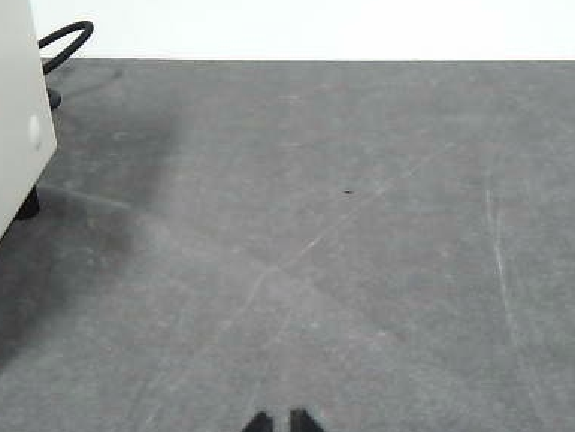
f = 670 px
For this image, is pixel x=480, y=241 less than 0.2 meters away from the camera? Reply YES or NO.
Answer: NO.
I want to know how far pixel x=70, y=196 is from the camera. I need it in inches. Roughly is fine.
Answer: About 17 inches.
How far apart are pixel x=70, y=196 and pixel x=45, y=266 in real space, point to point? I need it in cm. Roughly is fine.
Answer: About 8 centimeters.
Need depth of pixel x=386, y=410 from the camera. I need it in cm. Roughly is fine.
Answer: About 28 centimeters.
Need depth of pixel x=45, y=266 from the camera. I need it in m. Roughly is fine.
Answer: About 0.36 meters.
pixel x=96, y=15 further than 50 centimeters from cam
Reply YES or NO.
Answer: YES.
